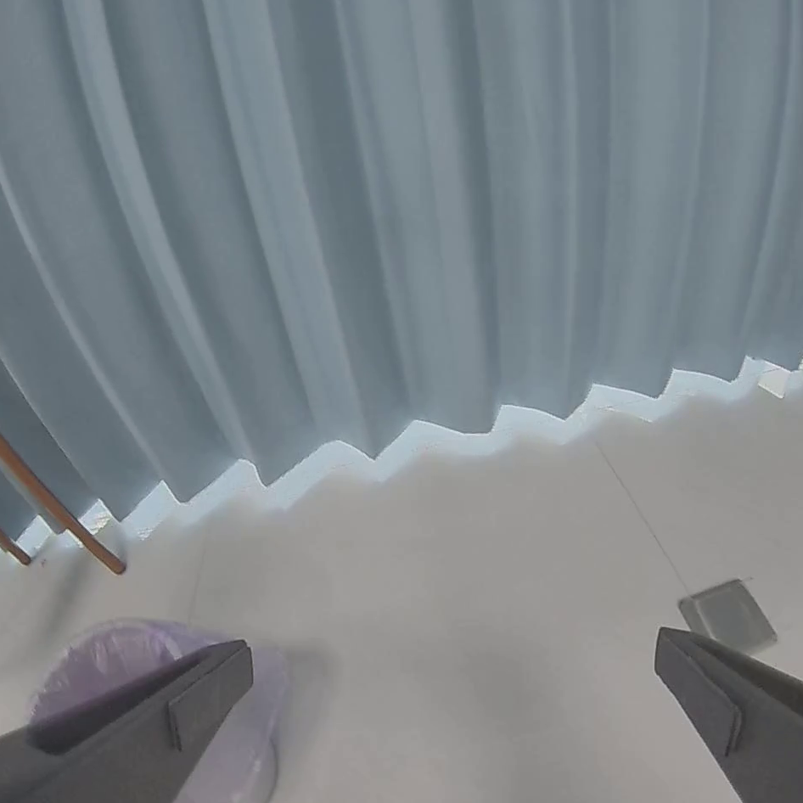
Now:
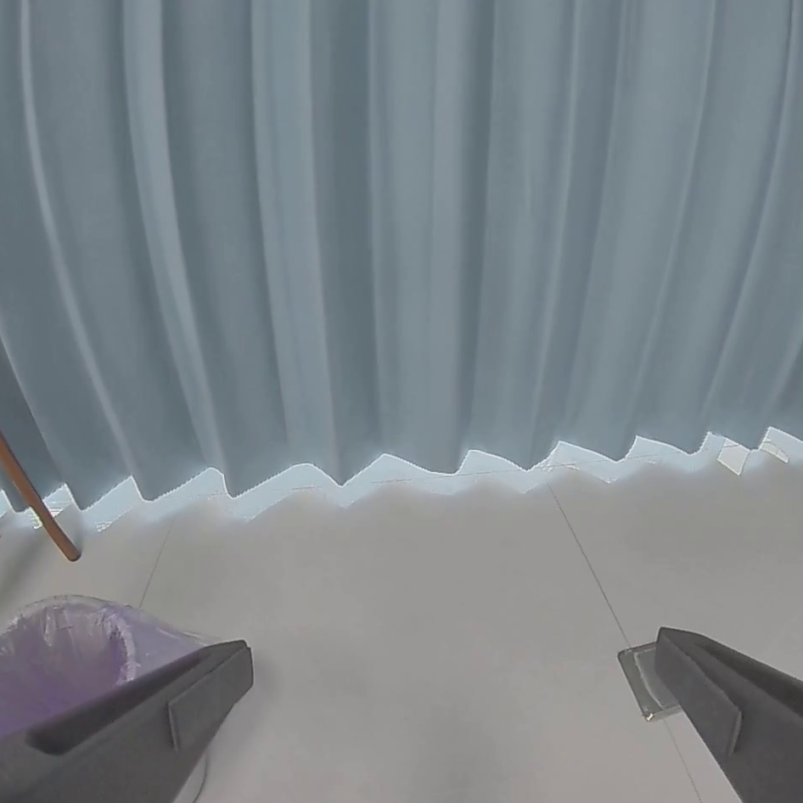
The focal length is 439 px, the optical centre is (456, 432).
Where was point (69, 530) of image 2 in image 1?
[111, 545]
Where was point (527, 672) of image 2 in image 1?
[588, 632]
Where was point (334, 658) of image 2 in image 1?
[391, 638]
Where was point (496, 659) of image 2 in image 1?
[555, 621]
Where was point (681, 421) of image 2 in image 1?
[718, 349]
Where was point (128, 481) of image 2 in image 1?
[161, 486]
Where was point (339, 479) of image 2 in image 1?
[372, 453]
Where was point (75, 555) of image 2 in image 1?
[120, 568]
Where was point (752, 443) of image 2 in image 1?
[792, 364]
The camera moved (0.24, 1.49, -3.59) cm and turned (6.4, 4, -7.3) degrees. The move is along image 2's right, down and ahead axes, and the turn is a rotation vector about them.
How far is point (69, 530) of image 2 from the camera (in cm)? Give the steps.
In image 1: (111, 545)
Lens distortion: too large to triangulate
Depth by eye ~ 73.8 cm
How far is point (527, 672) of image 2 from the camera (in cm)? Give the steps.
In image 1: (588, 632)
Lens distortion: too large to triangulate
Depth by eye ~ 56.6 cm
